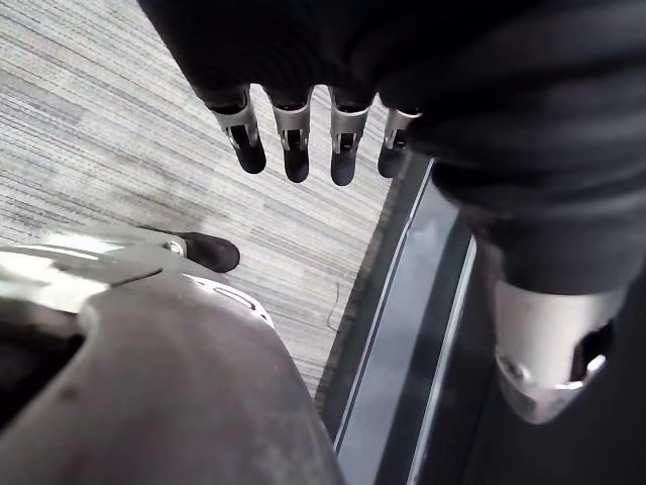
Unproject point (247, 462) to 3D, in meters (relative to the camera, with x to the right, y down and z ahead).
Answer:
(-0.021, 0.053, 0.077)

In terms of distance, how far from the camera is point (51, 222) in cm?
47.5

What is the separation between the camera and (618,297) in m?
0.071

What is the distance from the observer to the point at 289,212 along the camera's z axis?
0.624 m

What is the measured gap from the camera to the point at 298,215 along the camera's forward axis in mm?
632

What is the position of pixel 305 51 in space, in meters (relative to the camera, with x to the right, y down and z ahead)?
(-0.006, -0.046, 0.070)

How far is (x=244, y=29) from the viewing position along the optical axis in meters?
0.065

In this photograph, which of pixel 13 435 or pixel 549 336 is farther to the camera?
pixel 549 336

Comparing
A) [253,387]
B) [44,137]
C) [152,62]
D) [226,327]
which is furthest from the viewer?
[152,62]

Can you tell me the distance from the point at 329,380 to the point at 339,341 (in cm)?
8.6

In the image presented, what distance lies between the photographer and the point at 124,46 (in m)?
0.503

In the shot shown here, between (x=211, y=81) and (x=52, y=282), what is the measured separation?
108 millimetres

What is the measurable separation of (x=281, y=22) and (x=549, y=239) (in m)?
0.071

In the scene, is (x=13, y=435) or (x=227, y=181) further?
(x=227, y=181)

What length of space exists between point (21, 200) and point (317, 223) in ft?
1.572

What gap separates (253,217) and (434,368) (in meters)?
0.465

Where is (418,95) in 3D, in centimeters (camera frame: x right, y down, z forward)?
(1.7, -3.1, 6.0)

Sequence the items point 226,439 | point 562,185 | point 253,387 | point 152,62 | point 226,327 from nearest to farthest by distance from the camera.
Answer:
1. point 562,185
2. point 226,439
3. point 253,387
4. point 226,327
5. point 152,62

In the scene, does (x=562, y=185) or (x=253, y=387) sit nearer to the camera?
(x=562, y=185)

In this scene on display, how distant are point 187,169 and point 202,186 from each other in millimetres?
38

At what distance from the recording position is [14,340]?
0.297 feet

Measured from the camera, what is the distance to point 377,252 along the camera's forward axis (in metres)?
0.701

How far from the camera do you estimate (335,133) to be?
152mm
